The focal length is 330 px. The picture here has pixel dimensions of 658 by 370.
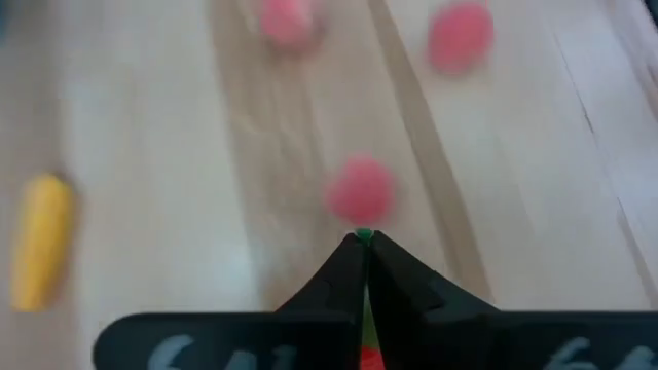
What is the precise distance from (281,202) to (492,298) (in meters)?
0.11

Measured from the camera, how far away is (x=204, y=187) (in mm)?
170

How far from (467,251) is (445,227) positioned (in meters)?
0.01

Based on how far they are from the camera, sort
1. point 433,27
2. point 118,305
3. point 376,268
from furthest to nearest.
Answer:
point 433,27, point 118,305, point 376,268

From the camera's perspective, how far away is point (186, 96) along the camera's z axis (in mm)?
181

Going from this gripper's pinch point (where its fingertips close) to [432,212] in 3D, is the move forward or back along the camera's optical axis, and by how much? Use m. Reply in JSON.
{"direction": "forward", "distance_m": 0.051}

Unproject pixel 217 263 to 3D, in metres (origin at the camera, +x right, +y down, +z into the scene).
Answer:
(-0.056, 0.037, 0.162)

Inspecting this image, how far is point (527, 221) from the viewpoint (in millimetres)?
157

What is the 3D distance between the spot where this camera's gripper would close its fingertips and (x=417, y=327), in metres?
0.05

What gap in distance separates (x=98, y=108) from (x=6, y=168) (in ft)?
0.19

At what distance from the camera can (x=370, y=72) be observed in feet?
0.58

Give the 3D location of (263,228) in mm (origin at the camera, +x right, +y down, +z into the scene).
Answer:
(-34, 20, 164)

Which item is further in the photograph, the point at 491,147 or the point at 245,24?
the point at 245,24

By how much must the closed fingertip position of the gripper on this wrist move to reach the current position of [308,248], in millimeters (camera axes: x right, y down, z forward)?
(-21, 10, 51)

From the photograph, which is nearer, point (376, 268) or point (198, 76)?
point (376, 268)

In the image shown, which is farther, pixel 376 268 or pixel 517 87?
pixel 517 87

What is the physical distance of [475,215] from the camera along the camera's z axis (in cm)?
15.9

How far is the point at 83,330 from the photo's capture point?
158mm

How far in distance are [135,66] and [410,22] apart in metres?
0.16

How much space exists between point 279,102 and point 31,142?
0.455ft

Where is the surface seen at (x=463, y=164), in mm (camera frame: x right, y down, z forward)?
(65, -12, 165)

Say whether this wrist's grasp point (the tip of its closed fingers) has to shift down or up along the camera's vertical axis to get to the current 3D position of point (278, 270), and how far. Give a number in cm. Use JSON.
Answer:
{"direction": "down", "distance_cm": 2.0}

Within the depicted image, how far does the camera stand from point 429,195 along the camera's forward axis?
16.3cm

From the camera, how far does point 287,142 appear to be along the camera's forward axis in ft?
0.57

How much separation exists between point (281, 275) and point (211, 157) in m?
0.07

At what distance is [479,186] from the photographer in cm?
16.2

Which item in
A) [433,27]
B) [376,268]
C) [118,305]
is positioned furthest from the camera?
[433,27]
